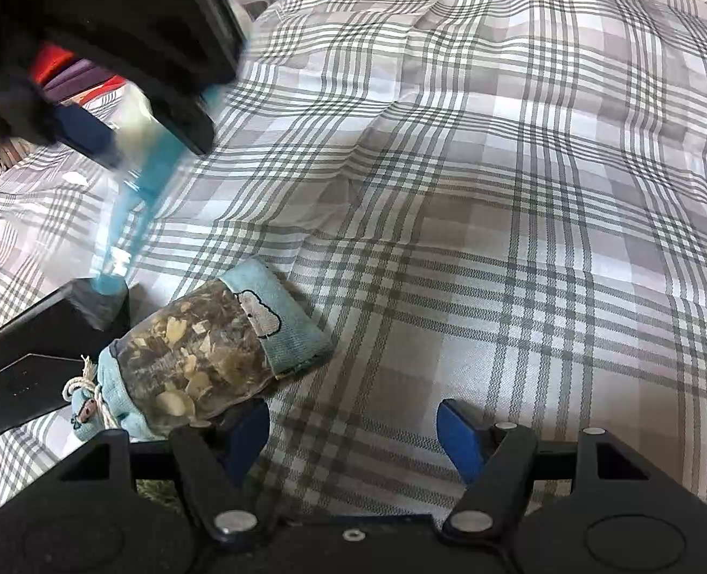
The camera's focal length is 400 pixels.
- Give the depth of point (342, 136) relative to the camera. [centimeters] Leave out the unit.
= 29.5
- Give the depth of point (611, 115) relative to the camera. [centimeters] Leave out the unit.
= 27.5
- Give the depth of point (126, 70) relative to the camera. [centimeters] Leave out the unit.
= 8.4
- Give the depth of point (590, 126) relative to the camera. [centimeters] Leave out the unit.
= 28.3
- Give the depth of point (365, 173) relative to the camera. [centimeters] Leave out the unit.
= 25.8
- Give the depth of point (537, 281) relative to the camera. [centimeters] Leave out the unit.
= 18.0
